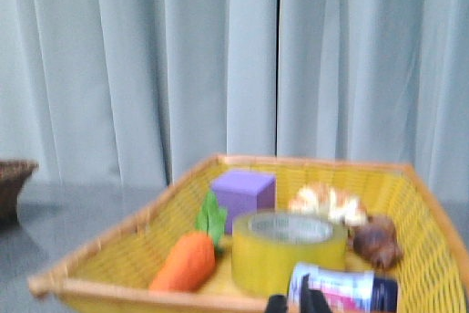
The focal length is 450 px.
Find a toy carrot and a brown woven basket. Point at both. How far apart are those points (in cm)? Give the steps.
Toy carrot: pixel (191, 261), depth: about 40.4 cm
Brown woven basket: pixel (16, 170), depth: about 59.3 cm
Offset across the image: about 28.5 cm
Depth offset = 59.3 - 40.4 = 18.9 cm
Total distance = sqrt(offset across the image^2 + depth offset^2) = sqrt(28.5^2 + 18.9^2) = 34.2 cm
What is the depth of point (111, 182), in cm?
82.0
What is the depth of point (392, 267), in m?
0.458
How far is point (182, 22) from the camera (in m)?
0.729
